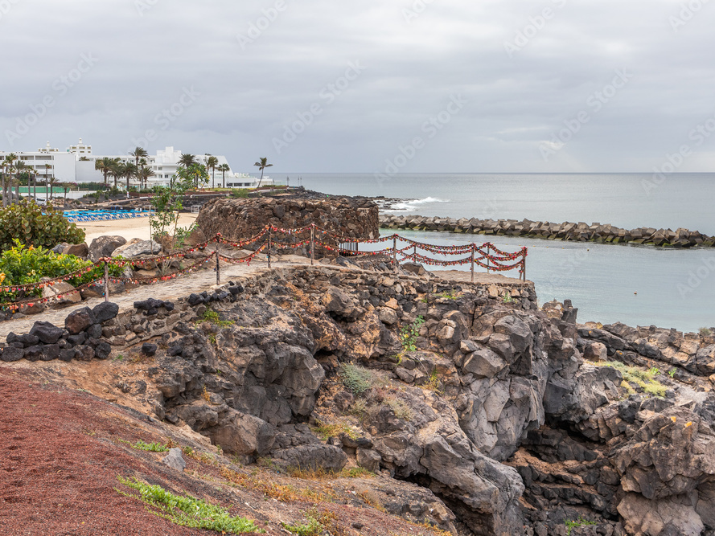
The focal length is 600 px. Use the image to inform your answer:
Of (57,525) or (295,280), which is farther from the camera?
(295,280)

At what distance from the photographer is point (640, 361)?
77.8 feet

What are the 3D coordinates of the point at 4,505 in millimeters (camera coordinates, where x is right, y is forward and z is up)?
(-3302, 5613, -2219)

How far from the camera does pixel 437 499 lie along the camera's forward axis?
41.4 ft

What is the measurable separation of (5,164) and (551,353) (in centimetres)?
6870

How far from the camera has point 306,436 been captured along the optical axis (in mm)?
12843

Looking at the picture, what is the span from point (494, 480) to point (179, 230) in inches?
510

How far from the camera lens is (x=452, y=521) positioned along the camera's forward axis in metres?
12.5

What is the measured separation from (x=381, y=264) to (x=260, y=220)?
4785mm

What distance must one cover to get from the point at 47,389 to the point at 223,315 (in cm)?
505

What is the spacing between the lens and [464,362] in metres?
16.7

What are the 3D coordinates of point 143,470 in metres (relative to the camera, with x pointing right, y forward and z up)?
(-2.52, 7.06, -2.39)

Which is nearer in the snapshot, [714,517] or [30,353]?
[30,353]

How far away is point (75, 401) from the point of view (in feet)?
28.8

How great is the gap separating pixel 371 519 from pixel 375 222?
1523 centimetres

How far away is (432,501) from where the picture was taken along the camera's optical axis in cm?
1231

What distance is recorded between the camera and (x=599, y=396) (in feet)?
62.8

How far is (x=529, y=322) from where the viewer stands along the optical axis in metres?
17.9

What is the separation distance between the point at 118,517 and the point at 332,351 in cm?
1059

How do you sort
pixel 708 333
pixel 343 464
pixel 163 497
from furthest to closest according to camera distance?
pixel 708 333 → pixel 343 464 → pixel 163 497

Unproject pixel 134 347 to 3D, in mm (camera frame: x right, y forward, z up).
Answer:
(-4403, 11831, -1574)

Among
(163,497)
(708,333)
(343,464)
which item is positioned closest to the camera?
(163,497)
